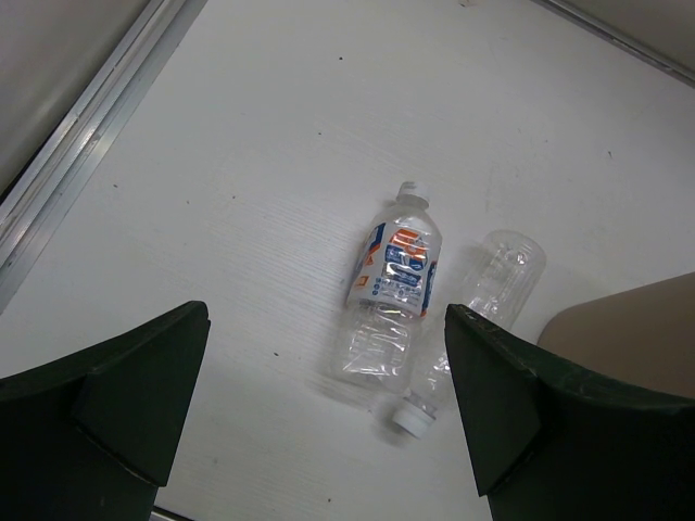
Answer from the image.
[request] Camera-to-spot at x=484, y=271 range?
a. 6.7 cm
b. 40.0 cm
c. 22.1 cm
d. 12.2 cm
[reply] b
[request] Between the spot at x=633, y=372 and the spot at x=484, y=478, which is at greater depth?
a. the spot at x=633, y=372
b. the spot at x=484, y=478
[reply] a
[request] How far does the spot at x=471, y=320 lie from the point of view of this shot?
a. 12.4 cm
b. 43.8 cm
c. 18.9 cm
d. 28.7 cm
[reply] a
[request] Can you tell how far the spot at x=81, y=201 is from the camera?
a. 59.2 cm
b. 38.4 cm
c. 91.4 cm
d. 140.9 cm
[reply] b
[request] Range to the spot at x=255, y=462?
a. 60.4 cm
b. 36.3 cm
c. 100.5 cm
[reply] b
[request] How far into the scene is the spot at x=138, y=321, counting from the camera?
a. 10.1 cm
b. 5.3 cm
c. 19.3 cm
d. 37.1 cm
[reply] d
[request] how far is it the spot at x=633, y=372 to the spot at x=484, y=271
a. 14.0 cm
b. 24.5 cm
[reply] a
